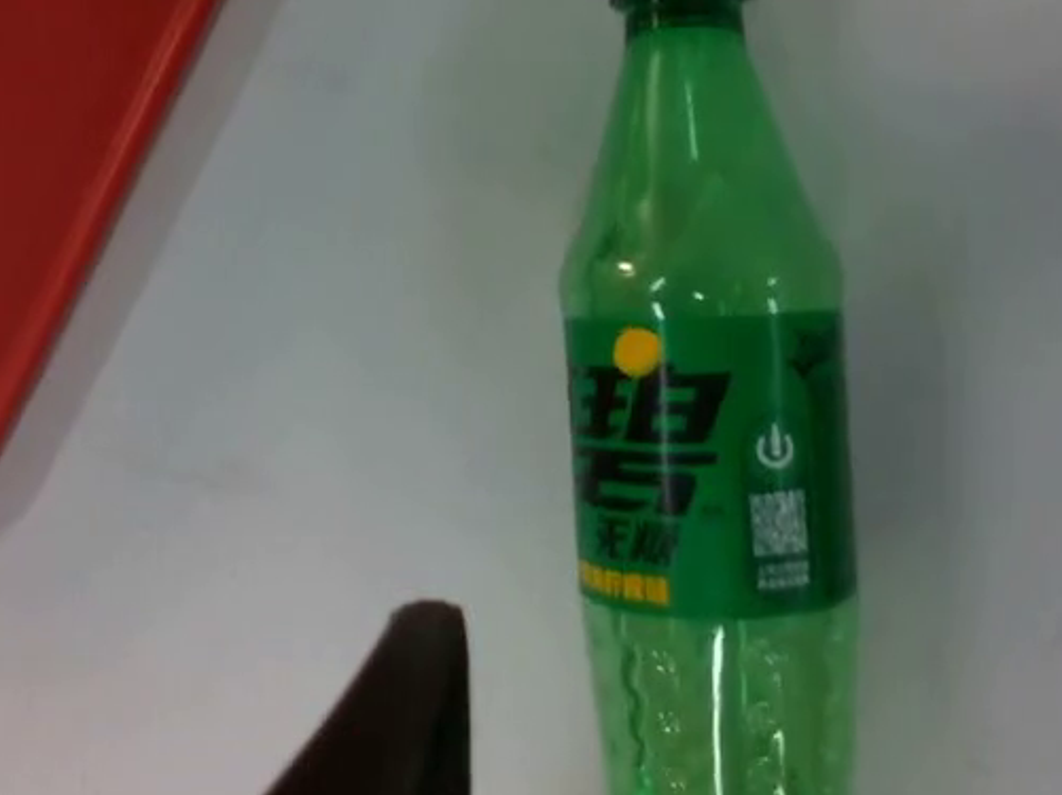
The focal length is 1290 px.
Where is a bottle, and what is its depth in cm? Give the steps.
Location: (702, 268)
Opposite edges: (570, 368), (841, 355)
Size in pixels = √((841 − 570)² + (368 − 355)²) = 271 px
Real size ≈ 5.7 cm
Distance from the camera = focal length × real size / size in pixels = 1290 × 5.7 / 271 = 27.1 cm
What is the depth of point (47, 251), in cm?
31.2
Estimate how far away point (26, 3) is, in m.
0.312
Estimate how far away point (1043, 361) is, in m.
0.318
